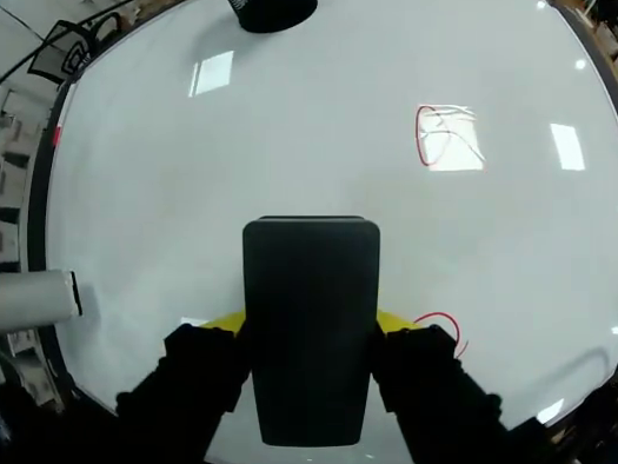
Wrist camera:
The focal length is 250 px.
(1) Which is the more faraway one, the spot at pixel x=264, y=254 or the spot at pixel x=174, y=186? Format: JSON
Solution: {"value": "spot at pixel x=174, y=186"}
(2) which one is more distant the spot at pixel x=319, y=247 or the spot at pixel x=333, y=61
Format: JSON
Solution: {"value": "spot at pixel x=333, y=61"}
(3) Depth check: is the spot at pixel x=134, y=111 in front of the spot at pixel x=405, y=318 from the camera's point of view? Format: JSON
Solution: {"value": false}
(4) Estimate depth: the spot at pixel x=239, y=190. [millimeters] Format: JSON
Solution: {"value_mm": 169}
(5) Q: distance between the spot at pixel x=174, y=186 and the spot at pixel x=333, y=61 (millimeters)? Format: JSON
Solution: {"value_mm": 164}
